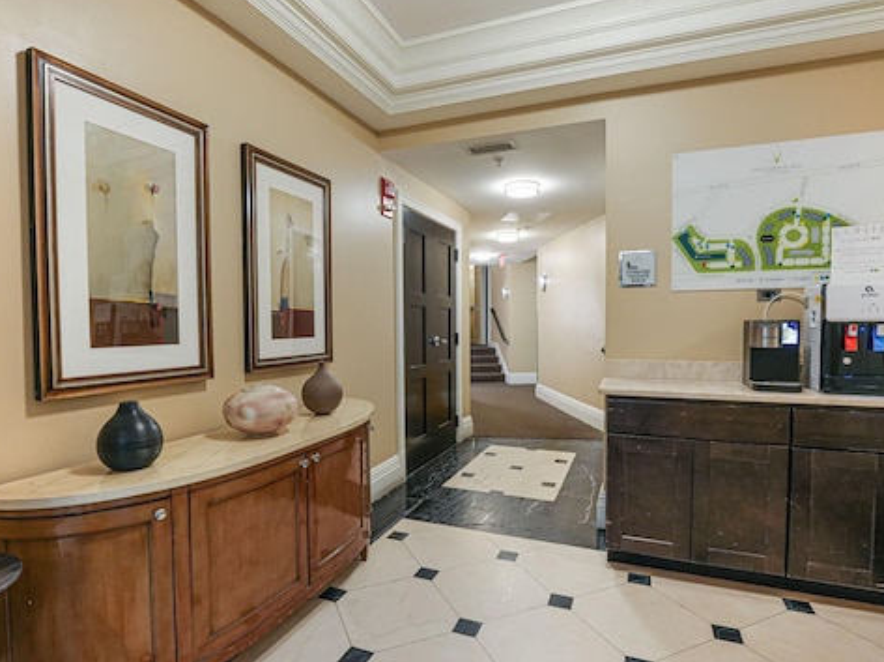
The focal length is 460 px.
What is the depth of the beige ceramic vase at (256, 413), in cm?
192.2
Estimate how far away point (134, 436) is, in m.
1.510
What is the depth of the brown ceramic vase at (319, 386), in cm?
236.1
